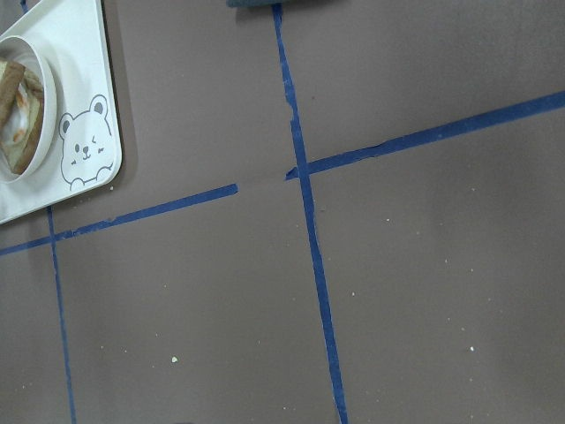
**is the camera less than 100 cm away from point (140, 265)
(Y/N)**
Y

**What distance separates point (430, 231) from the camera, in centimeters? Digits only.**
29.7

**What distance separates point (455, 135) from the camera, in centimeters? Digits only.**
28.8

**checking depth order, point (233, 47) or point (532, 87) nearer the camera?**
point (532, 87)

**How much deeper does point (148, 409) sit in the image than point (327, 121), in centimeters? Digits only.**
12.1

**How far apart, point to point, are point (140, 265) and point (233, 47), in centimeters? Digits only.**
25.7

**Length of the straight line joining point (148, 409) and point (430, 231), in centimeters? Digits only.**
37.0

